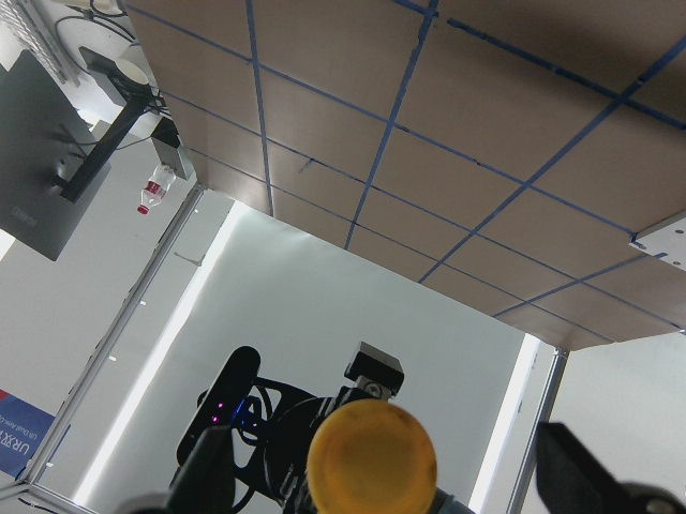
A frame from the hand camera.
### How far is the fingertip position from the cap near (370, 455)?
0.7 centimeters

